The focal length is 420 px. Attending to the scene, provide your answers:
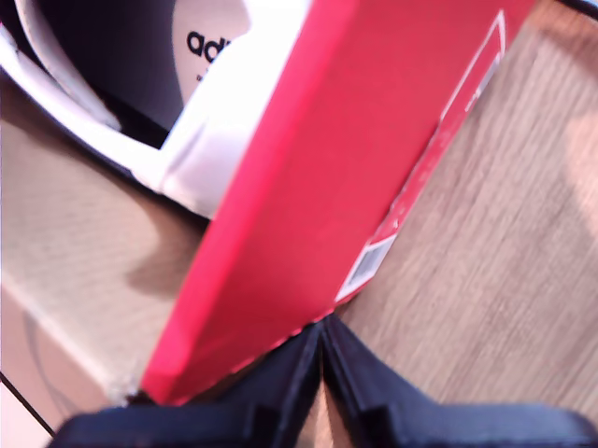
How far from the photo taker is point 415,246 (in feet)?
0.429

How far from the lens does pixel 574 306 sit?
114 mm

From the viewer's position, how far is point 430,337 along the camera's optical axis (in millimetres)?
132

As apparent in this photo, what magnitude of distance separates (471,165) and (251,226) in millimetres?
82

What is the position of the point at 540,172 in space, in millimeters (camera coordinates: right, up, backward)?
(62, 16, -114)

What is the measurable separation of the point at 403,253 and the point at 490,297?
0.091ft

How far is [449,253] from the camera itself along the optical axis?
0.415 ft

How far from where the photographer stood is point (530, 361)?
120mm

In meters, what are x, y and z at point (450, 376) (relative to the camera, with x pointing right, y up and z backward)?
(0.043, -0.044, -0.130)

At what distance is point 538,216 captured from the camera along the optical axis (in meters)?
0.115

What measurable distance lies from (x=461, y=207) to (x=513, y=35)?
0.155 feet

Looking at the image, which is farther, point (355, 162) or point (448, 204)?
point (448, 204)

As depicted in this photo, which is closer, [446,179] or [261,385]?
[261,385]

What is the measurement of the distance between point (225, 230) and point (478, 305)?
90 millimetres

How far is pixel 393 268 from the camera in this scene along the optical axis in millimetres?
135

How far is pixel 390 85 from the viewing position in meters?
0.072

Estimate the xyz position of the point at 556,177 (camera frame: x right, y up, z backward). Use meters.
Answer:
(0.065, 0.015, -0.112)

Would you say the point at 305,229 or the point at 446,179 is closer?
the point at 305,229

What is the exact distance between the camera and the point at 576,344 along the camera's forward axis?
4.50 inches

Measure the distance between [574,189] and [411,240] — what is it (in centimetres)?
4.5

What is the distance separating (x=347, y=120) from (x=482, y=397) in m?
0.100

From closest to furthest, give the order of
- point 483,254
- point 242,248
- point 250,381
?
point 242,248 → point 250,381 → point 483,254

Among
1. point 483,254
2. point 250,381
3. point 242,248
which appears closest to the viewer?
point 242,248
